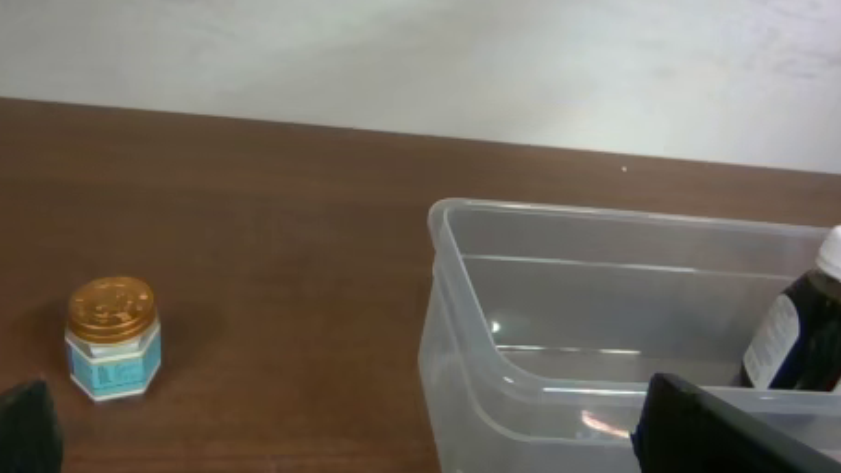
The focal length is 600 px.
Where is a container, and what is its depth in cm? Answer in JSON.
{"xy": [588, 298], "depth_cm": 34.9}
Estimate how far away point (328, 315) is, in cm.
37.6
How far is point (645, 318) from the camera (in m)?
0.360
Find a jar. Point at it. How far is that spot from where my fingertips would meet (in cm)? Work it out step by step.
Where the fingertips would meet: at (349, 409), depth ≈ 9.5 cm
Jar: at (113, 324), depth ≈ 27.5 cm
Ahead = object depth − fingertip depth = 27.5 − 9.5 = 18.0 cm
Right of the fingertips ≈ -11.0 cm
Down from the fingertips ≈ 2.5 cm
Total distance = √(ahead² + right² + down²) = √(18.0² + (-11.0)² + 2.5²) = 21.2 cm
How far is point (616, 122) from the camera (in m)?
0.669
